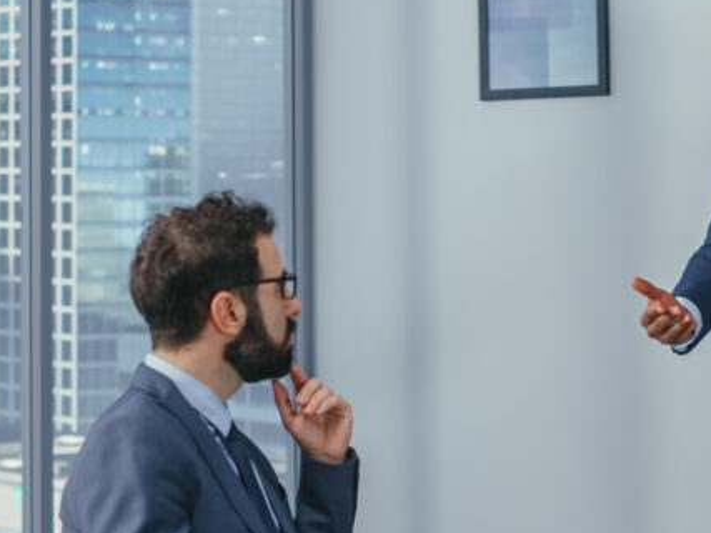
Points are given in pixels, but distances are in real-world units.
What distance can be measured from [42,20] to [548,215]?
146cm

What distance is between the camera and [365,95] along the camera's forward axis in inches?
224

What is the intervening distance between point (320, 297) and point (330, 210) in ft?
0.83

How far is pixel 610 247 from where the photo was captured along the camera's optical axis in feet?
17.5

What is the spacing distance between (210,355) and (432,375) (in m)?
2.59

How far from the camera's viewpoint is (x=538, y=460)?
17.9 feet

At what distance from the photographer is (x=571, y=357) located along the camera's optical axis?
5395 mm

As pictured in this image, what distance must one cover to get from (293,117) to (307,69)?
15 centimetres

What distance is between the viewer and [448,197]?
557 centimetres

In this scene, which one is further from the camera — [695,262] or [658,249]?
[658,249]

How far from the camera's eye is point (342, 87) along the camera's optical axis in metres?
5.73

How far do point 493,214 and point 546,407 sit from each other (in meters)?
0.55

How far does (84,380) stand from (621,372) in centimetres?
143

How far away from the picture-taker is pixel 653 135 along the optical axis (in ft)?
17.2

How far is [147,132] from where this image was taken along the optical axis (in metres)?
5.23

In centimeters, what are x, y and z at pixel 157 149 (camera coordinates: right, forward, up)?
(-52, 527, 31)

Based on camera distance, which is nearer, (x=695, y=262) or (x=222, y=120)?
(x=695, y=262)

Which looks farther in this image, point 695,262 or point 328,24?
point 328,24

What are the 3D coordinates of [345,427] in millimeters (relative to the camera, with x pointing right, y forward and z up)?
(-16, 3254, -263)

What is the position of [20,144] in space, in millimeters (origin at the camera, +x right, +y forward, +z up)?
(-803, 4834, 293)

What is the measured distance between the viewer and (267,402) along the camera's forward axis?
566 cm
